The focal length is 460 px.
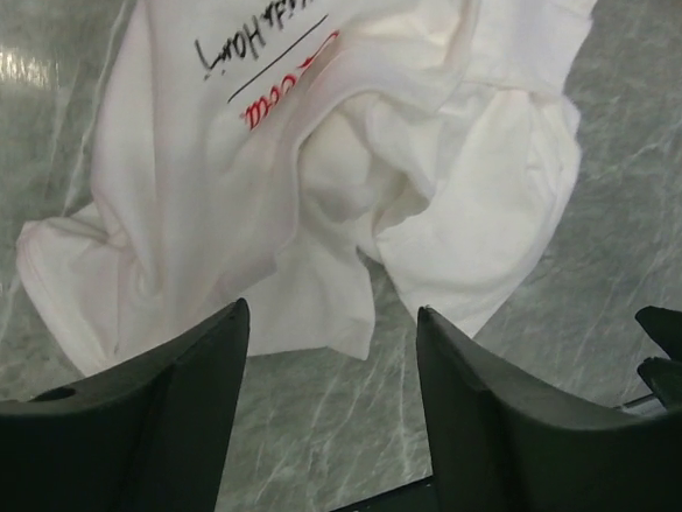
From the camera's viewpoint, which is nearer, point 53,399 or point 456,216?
point 53,399

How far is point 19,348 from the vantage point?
9.00 inches

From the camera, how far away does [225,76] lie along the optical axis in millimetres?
193

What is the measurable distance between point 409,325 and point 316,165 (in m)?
0.185

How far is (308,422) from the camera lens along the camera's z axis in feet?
1.077

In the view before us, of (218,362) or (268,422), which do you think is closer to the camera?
(218,362)

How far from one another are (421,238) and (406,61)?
0.400ft

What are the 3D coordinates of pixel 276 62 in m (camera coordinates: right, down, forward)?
(-0.028, -0.085, 0.200)

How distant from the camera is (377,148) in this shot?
0.218m

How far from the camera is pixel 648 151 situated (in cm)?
47.5

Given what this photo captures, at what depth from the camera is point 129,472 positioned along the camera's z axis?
7.0cm

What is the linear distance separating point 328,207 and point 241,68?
7.3 cm

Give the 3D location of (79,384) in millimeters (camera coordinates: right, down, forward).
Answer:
(-46, 22, 80)

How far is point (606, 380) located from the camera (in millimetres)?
540

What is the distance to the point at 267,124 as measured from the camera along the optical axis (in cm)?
21.4

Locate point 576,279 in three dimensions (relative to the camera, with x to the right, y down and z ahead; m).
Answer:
(0.241, 0.024, 0.458)

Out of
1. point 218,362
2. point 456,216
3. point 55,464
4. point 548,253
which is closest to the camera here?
point 55,464

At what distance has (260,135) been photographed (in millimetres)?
214

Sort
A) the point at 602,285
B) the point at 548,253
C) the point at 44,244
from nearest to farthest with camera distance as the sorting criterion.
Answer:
the point at 44,244 < the point at 548,253 < the point at 602,285

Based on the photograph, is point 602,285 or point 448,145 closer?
point 448,145

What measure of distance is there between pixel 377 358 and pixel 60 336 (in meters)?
0.210

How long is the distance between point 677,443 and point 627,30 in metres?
0.499

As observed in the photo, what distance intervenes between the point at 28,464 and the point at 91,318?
208 mm
